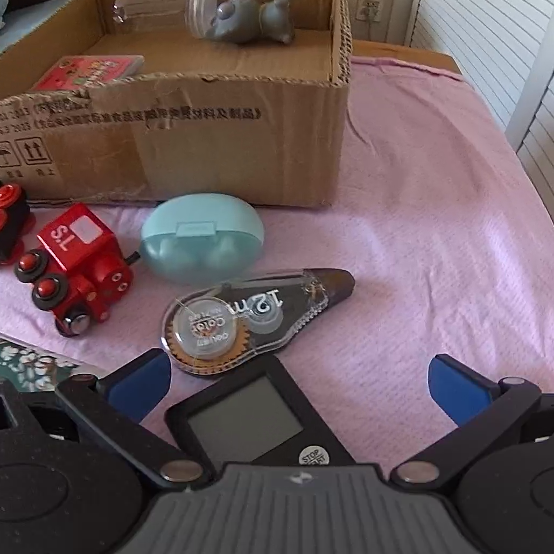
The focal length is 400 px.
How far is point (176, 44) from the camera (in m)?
0.316
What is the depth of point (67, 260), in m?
0.155
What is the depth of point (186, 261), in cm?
17.1
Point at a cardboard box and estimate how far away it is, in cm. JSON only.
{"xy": [247, 122], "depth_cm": 16.5}
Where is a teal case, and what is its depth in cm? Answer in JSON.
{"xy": [196, 239], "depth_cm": 17.2}
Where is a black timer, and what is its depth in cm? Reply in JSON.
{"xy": [253, 416], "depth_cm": 14.2}
